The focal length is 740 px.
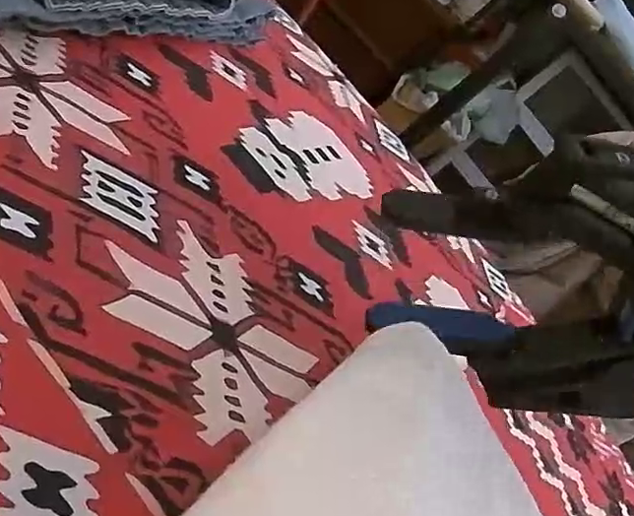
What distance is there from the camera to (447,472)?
24.6 cm

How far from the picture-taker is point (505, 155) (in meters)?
1.889

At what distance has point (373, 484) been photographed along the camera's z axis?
8.46 inches

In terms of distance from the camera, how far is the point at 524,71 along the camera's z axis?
187.6 centimetres

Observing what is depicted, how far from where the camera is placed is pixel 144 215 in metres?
0.268

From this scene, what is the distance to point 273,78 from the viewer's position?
18.37 inches

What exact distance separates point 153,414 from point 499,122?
5.756ft

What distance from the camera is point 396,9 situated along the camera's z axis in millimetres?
1737

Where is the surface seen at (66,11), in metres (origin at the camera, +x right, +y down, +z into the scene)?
(-0.102, -0.111, 0.293)

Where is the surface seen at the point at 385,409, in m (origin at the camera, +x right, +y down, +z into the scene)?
(0.023, 0.050, 0.244)

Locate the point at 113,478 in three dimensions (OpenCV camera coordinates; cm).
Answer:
(-5.4, 5.8, 18.4)

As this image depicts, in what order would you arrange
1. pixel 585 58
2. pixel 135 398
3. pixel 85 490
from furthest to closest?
1. pixel 585 58
2. pixel 135 398
3. pixel 85 490

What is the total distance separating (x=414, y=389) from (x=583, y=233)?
86 millimetres

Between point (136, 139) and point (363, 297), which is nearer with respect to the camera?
point (136, 139)

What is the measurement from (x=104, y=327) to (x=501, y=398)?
187 mm

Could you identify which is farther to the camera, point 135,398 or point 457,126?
point 457,126

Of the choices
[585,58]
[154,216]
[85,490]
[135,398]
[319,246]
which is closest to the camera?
[85,490]

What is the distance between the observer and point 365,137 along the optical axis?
519mm

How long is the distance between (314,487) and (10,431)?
0.281ft

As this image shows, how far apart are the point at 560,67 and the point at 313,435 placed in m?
1.826

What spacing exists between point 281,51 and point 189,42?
0.395ft

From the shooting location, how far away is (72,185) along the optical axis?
248 millimetres

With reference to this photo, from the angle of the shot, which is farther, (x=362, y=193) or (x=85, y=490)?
(x=362, y=193)
